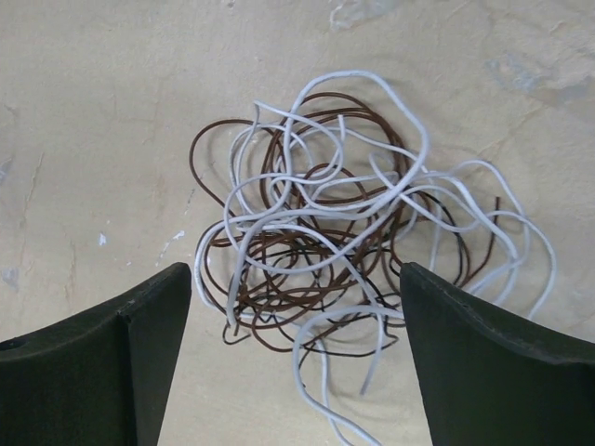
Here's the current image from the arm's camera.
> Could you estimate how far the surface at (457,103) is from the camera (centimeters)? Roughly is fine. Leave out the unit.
19
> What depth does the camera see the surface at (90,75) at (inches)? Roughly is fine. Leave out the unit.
9
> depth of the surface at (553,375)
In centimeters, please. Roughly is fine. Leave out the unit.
6
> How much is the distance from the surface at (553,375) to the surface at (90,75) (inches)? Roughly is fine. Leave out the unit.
10
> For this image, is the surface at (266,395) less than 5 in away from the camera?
Nope
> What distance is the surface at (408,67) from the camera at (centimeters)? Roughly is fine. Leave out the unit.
19
